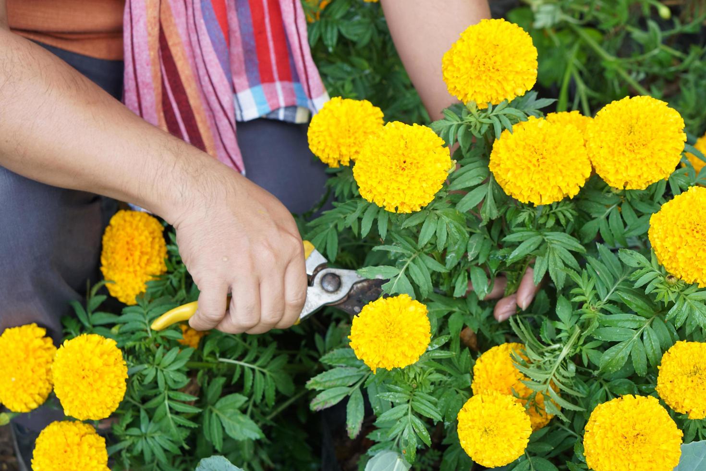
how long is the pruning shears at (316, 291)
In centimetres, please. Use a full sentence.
Measured end to end, the pruning shears at (316, 291) is approximately 20 cm.
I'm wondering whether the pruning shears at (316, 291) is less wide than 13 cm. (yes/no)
Yes.
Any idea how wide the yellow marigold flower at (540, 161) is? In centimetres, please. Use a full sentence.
The span of the yellow marigold flower at (540, 161) from edge to edge is 7 cm.
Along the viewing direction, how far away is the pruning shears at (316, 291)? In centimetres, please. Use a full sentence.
The distance from the camera to the pruning shears at (316, 291) is 81 cm.
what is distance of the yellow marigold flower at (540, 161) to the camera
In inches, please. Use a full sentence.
Looking through the camera, the yellow marigold flower at (540, 161) is about 28 in away.
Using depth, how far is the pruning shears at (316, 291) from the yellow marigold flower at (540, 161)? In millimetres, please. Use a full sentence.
The yellow marigold flower at (540, 161) lies at a distance from the pruning shears at (316, 291) of about 226 mm.
